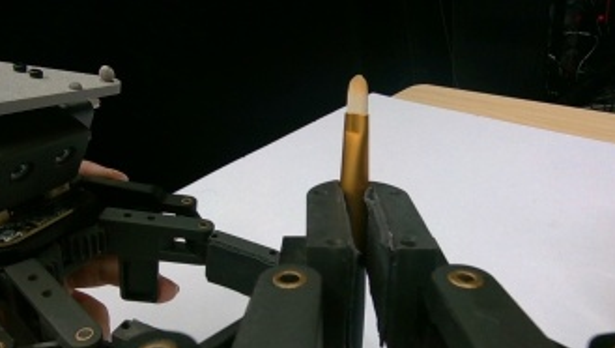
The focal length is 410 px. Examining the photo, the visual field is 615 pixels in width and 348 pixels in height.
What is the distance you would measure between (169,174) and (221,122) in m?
0.229

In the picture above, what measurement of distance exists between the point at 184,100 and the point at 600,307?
113.0 cm

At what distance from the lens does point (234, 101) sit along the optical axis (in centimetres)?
130.6

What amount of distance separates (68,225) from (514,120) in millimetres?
510

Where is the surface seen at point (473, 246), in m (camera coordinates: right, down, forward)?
(0.134, 0.058, 0.322)

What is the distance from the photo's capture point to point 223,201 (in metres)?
0.493

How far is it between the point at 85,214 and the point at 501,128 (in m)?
0.445

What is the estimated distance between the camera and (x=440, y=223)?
1.171 feet

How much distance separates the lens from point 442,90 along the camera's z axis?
0.661 metres

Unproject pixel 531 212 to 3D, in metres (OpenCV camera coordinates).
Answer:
(0.191, 0.033, 0.339)

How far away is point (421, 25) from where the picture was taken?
1479 mm

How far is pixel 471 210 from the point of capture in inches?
14.22

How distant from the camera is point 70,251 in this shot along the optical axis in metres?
0.173

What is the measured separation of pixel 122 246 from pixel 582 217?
13.08 inches

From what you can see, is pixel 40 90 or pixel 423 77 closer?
pixel 40 90

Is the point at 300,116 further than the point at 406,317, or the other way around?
the point at 300,116

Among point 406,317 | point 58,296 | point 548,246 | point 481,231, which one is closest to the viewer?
point 406,317

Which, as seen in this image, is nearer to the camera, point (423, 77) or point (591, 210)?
point (591, 210)

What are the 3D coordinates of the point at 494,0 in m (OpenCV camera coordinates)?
(0.656, -0.606, 1.424)

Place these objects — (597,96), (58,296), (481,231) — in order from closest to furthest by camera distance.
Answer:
(58,296)
(481,231)
(597,96)

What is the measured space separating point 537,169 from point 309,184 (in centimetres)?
23.9

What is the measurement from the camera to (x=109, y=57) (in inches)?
40.88

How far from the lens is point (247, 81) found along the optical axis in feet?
4.334
